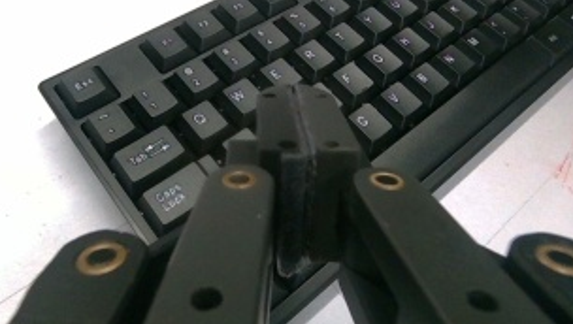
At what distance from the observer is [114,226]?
146mm

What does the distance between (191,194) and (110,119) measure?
43 millimetres

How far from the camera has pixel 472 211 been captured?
0.561 ft

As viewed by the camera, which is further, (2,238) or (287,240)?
(2,238)

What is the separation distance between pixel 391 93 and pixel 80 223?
5.15 inches

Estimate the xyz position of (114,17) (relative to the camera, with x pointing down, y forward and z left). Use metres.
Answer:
(-0.071, 0.196, 0.085)

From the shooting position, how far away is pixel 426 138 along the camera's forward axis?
164 mm

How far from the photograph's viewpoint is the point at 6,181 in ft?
0.486

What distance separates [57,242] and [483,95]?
18.0 centimetres

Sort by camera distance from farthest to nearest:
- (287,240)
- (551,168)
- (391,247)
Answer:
(551,168) > (287,240) > (391,247)

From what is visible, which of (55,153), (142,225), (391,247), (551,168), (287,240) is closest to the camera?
(391,247)

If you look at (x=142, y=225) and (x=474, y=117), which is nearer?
(x=142, y=225)

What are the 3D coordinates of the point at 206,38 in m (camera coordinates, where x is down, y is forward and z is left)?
(-0.052, 0.170, 0.034)

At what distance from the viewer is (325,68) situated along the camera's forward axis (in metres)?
0.173

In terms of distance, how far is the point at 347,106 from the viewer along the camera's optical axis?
16.8 centimetres

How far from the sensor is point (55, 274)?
0.056m

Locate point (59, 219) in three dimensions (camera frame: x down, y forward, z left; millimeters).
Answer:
(21, 144, 83)

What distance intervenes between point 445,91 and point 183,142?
0.368 ft

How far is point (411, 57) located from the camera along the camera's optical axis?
0.601ft

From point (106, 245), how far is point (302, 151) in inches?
1.55

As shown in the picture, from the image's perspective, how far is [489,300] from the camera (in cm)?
5.5

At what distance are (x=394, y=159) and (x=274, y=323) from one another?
74mm

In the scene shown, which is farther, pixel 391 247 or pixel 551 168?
pixel 551 168
